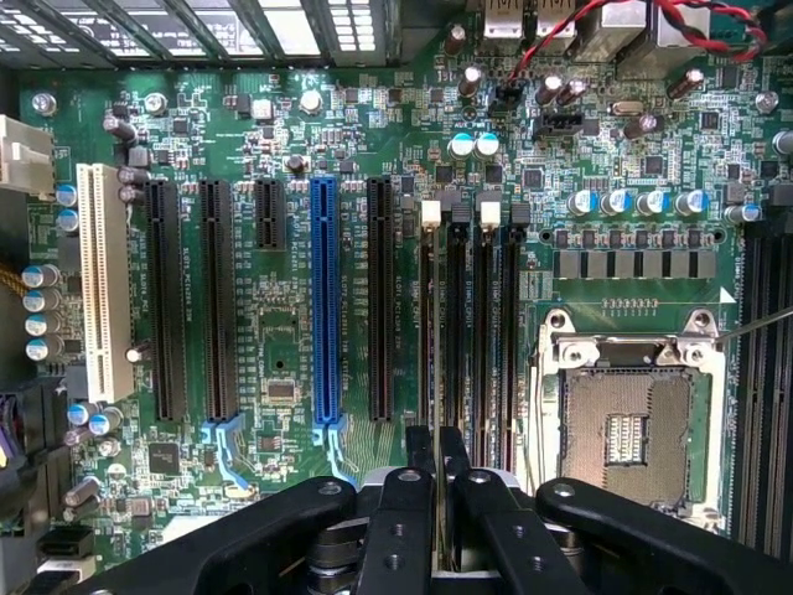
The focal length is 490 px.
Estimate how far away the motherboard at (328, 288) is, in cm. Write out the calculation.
Physical size ≈ 27.1 cm
Edges: (27, 306), (743, 264)
Size in the image = √((743 − 27)² + (306 − 264)²) = 717 px
Distance from the camera = focal length × physical size / size in the image = 490 × 27.1 / 717 = 18.5 cm
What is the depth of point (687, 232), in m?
0.185
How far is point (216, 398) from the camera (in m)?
0.181
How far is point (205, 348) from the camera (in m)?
0.180
